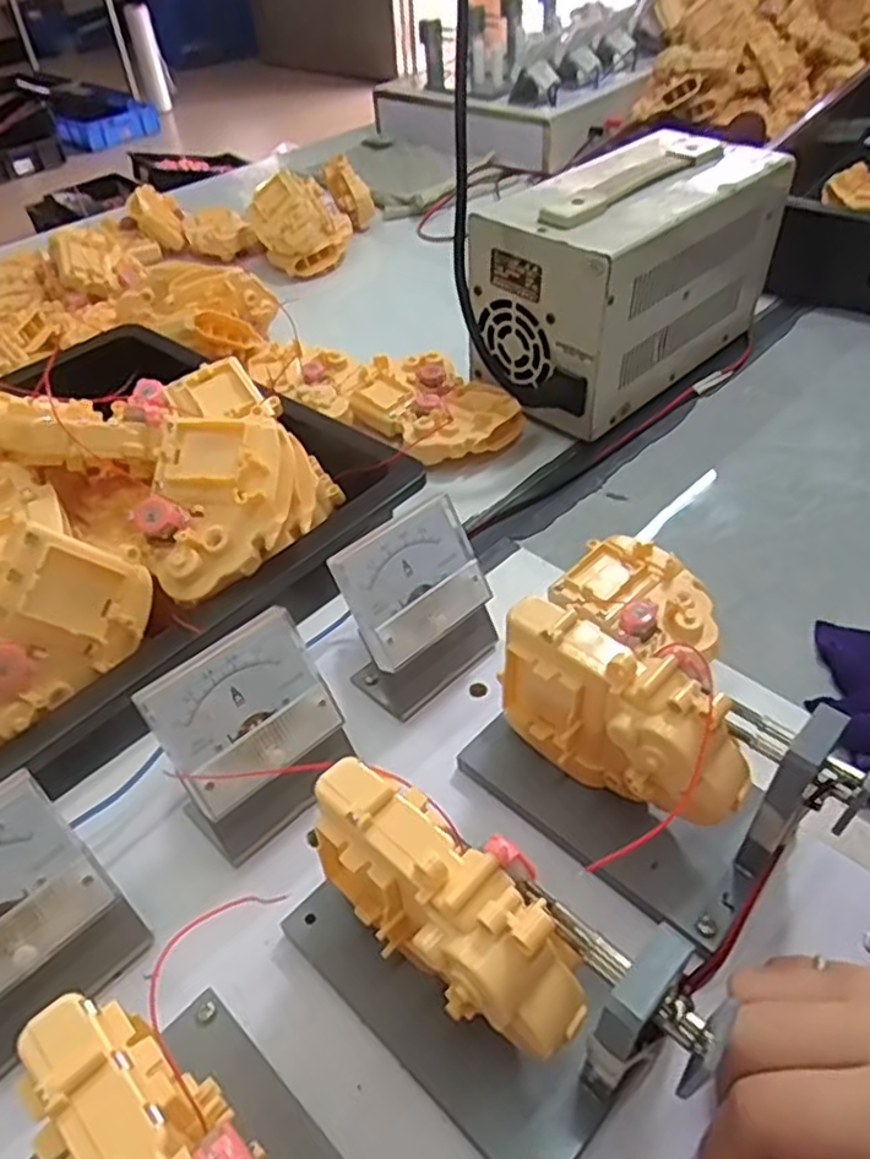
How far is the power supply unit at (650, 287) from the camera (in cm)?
63.1
